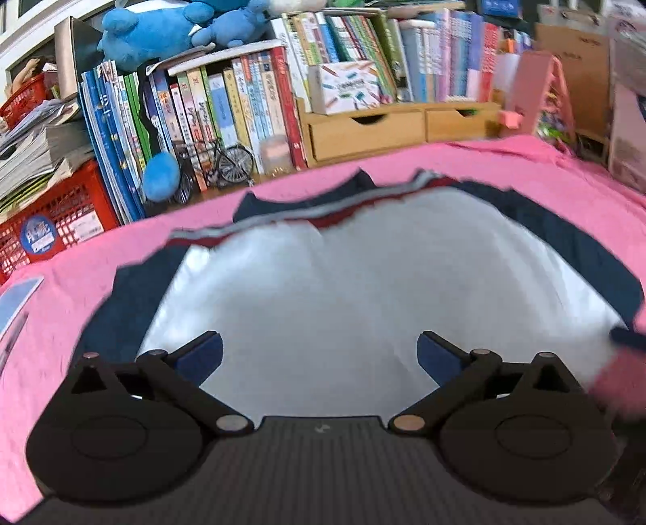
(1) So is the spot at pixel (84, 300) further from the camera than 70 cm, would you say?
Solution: No.
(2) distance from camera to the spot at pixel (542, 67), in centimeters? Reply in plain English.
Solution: The camera is separated from the spot at pixel (542, 67) by 39.0 cm.
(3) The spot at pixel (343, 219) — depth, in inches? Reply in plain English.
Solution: Measured from the camera, the spot at pixel (343, 219) is 11.0 in away.
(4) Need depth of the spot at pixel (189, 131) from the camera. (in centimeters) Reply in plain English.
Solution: In camera coordinates, the spot at pixel (189, 131) has a depth of 44.8 cm.
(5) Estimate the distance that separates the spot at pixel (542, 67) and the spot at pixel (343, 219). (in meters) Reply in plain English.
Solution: The distance from the spot at pixel (542, 67) to the spot at pixel (343, 219) is 0.564 m.
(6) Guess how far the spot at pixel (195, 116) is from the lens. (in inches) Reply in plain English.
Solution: The z-distance from the camera to the spot at pixel (195, 116) is 17.6 in.
